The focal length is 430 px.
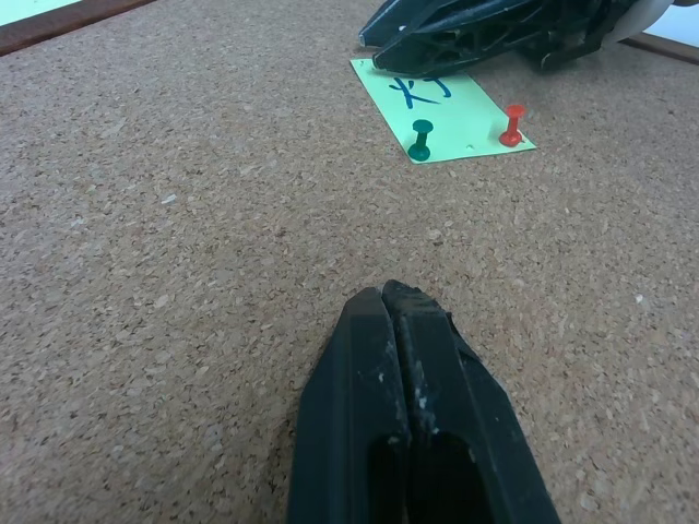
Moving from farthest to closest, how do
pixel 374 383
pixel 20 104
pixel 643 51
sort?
pixel 643 51 → pixel 20 104 → pixel 374 383

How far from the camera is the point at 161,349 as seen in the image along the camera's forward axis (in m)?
0.094

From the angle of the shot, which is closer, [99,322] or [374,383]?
[374,383]

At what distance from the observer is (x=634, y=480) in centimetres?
8.6

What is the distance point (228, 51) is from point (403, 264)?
5.16 inches

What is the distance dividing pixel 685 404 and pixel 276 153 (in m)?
0.130

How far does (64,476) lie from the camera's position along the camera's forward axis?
7.7 cm

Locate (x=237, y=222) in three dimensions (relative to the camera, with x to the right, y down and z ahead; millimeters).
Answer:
(-31, -13, 120)

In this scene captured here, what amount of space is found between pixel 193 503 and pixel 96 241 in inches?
2.81

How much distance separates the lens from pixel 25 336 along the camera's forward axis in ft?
0.307

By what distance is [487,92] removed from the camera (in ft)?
0.597

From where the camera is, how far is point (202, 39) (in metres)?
0.187

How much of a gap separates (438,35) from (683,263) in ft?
0.391

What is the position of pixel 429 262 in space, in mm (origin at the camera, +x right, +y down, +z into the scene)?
(22, -1, 118)

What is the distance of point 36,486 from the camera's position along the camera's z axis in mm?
76

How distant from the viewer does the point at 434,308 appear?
0.281 ft

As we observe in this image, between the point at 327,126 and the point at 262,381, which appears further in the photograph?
the point at 327,126

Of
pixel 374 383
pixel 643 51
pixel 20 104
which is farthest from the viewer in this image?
pixel 643 51

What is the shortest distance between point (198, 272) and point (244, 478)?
0.168 feet

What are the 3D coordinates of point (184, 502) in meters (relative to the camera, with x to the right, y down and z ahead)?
(-0.030, 0.043, 0.077)

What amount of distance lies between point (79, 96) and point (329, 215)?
105mm

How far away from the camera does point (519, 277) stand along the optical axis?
11.8 cm

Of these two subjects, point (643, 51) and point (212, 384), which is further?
point (643, 51)
